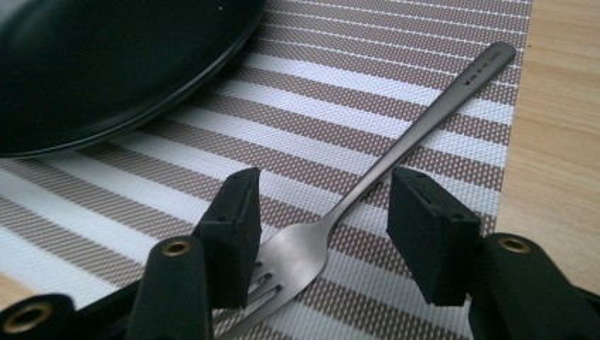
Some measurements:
slim steel fork (x, y) - (x=396, y=150)
the surface at (x=387, y=276) distance from viewpoint - 0.11 meters
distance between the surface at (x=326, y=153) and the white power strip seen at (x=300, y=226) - No white power strip in this image
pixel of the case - Not in view
